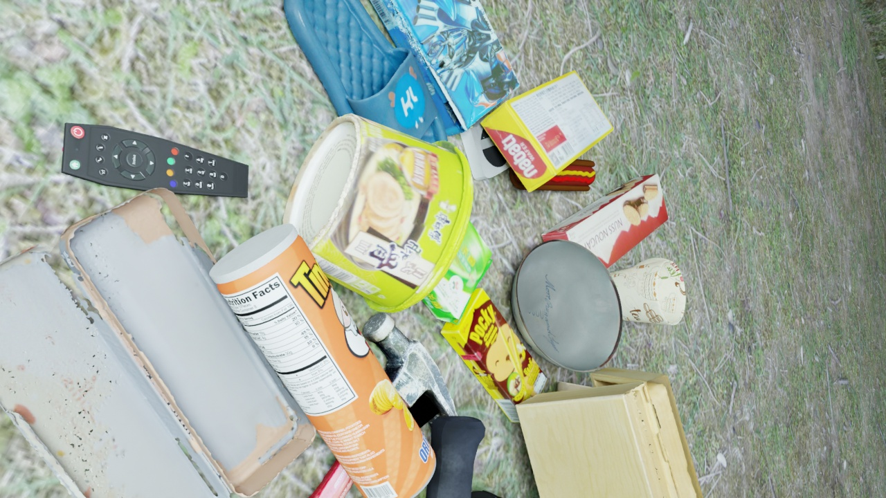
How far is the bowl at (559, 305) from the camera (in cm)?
71.0
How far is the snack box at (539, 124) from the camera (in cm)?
72.8
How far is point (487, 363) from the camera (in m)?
0.65
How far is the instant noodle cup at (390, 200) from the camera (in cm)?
49.1
